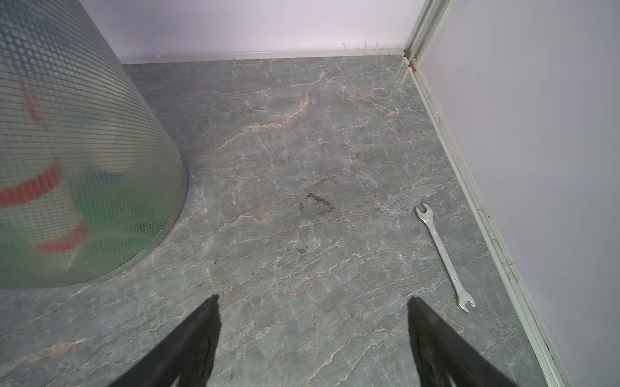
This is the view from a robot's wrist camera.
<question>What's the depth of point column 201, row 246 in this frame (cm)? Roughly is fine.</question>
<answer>About 28 cm</answer>
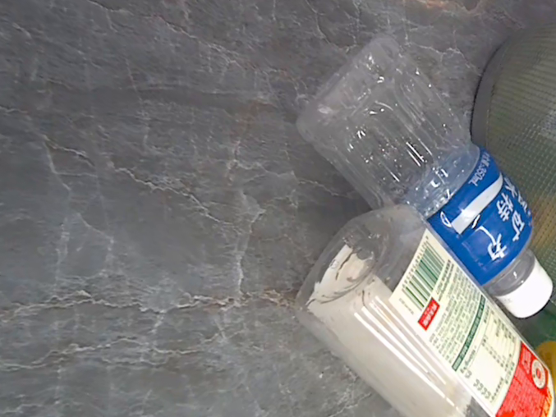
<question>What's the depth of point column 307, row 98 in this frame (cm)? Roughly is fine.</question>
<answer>About 30 cm</answer>
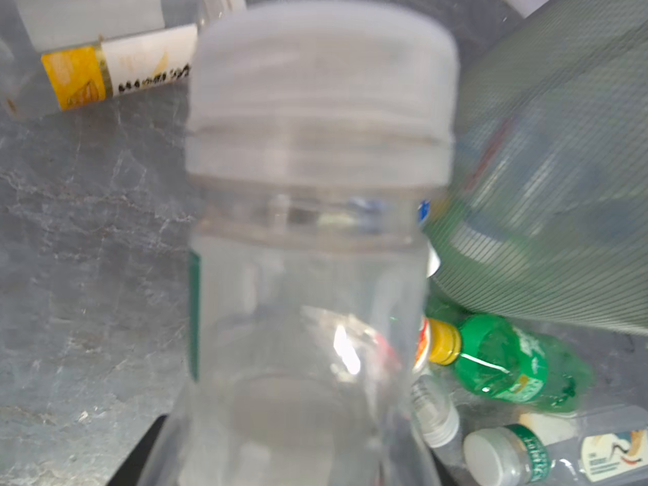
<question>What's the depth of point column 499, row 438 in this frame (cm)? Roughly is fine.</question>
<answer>About 31 cm</answer>
